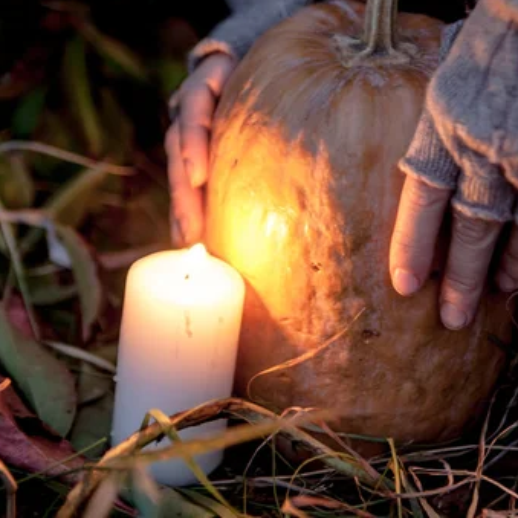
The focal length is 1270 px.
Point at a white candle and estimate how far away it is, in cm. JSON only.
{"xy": [176, 346], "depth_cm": 65.9}
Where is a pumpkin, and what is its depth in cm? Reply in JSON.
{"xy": [338, 226], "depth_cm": 65.7}
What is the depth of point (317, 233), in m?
0.658
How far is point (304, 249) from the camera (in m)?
0.661
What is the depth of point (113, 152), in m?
0.940
